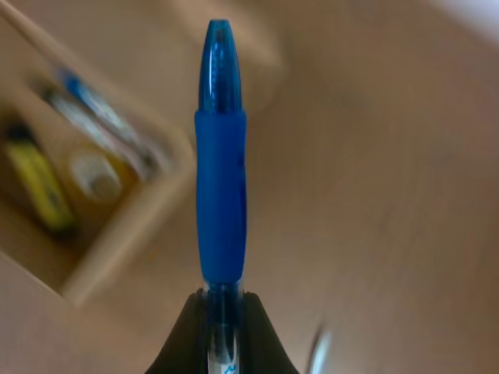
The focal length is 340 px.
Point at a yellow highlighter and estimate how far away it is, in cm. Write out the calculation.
Location: (33, 167)
Edge pixels: (12, 126), (66, 234)
Apparent size = √((66 - 12)² + (234 - 126)²) = 121 px
True size ≈ 11.3 cm
Depth = focal length · true size / apparent size = 340 · 11.3 / 121 = 31.8 cm
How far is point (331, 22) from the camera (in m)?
0.328
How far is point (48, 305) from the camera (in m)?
0.309
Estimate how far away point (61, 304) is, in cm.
31.0
